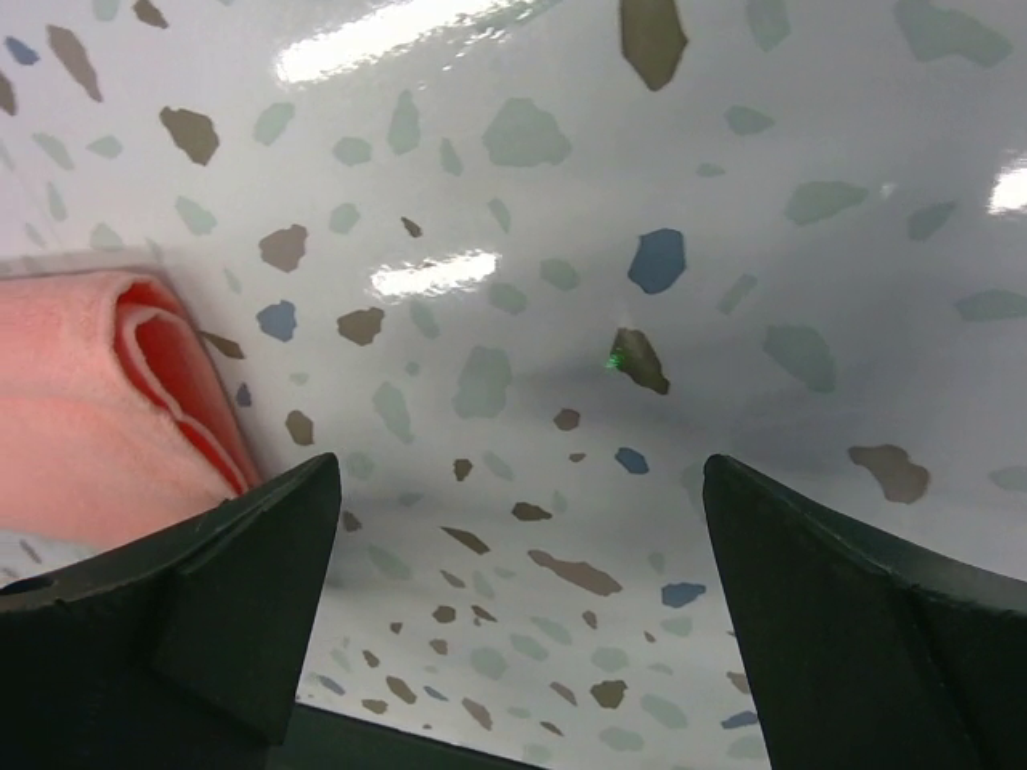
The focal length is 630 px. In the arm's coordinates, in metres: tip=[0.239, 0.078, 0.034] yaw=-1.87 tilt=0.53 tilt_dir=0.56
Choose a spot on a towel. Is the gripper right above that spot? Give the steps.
Towel: at (122, 445)
Spot straight below the gripper: (563, 412)
Offset right in the image ≈ -0.168 m
Offset up in the image ≈ -0.046 m
Image right, in the arm's axes = (cos(yaw), sin(yaw)) = (cos(-1.87), sin(-1.87)) = (-0.295, -0.956)
Image up, in the arm's axes = (-sin(yaw), cos(yaw)) = (0.956, -0.295)
Move = offset right * image right + offset up * image up = -0.168 * (-0.295, -0.956) + (-0.046) * (0.956, -0.295) = (0.006, 0.174) m
New position = tip + move = (0.239, 0.078) + (0.006, 0.174) = (0.245, 0.252) m
Length of the move = sqrt(0.006^2 + 0.174^2) = 0.174 m
Lined up (within 0.02 m)? 0.174 >= 0.02, so no
